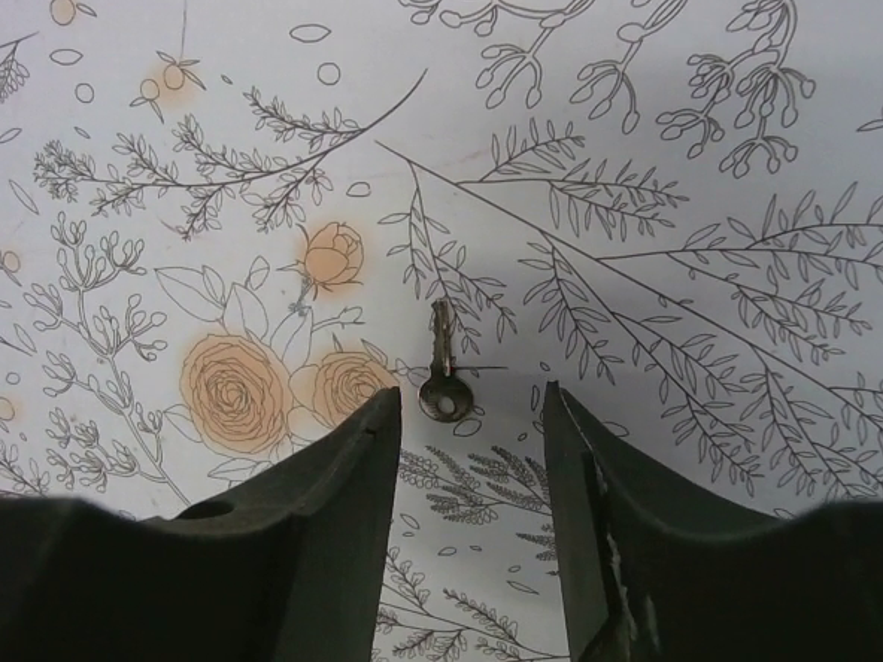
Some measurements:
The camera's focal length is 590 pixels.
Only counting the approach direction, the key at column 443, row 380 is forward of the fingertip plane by 0.010 metres.
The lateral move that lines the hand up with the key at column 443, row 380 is 0.008 metres to the left.
